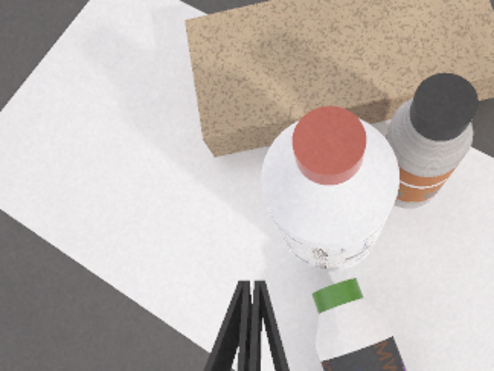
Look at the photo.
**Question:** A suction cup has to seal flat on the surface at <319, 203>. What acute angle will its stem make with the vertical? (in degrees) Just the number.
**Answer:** 53

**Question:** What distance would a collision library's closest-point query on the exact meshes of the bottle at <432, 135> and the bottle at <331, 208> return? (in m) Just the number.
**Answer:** 0.008

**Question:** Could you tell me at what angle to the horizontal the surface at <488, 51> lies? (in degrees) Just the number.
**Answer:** 0

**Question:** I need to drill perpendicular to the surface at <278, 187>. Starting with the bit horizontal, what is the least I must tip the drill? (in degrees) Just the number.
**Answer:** 37

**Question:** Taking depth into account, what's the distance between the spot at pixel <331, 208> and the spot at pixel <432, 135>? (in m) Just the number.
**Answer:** 0.065

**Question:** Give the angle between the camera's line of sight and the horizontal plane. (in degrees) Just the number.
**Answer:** 68

